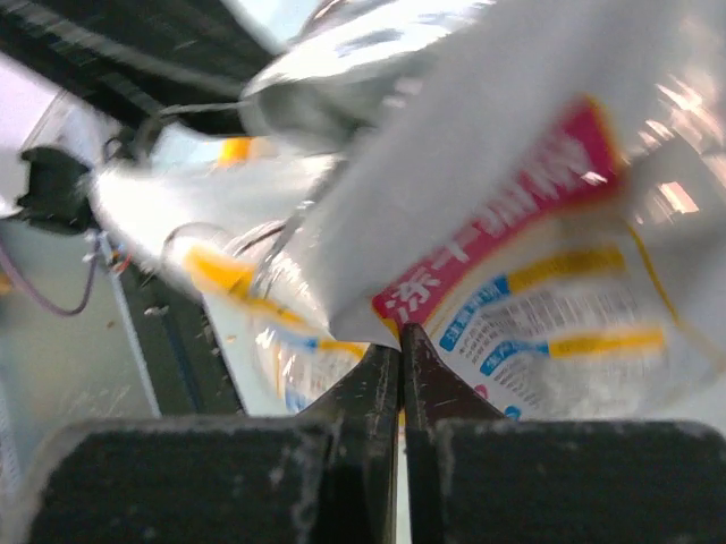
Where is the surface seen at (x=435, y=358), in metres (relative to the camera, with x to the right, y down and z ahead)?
(0.016, 0.019, 0.108)

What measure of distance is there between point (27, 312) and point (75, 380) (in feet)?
0.600

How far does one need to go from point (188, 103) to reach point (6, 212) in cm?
42.9

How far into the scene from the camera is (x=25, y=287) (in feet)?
2.672

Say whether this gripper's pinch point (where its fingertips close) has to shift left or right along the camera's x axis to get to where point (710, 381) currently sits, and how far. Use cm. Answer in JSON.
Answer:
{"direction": "right", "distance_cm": 21.1}

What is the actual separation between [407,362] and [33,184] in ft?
1.862

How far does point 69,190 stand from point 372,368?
57.5 centimetres

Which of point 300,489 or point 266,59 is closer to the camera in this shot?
point 300,489

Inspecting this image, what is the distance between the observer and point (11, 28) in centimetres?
16.5

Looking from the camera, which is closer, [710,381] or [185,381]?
[710,381]

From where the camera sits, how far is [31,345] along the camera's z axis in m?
0.790

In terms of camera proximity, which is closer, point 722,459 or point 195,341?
point 722,459

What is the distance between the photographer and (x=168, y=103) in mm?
207

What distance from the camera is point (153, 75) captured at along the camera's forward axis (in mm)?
188

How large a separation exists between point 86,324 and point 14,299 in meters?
0.228

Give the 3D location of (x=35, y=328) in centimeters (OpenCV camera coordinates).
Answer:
(-49.9, 8.6, 78.6)

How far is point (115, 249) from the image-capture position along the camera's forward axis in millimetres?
686

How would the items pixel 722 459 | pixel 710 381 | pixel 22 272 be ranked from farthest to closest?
1. pixel 22 272
2. pixel 710 381
3. pixel 722 459

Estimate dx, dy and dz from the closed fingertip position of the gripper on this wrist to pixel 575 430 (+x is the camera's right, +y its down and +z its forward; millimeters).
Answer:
(3, -7, -117)

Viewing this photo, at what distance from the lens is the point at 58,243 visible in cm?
77.1

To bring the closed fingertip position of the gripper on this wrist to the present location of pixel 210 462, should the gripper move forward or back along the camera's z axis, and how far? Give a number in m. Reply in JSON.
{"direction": "back", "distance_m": 0.116}

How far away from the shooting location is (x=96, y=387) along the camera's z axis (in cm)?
67.7

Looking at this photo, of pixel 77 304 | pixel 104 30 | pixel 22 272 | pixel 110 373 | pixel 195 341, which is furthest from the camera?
pixel 22 272

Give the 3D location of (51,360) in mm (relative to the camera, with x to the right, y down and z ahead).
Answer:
(-454, 131, 750)

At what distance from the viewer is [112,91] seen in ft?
0.644

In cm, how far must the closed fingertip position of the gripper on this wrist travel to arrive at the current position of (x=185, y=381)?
49.0

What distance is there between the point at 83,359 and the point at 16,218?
0.243 metres
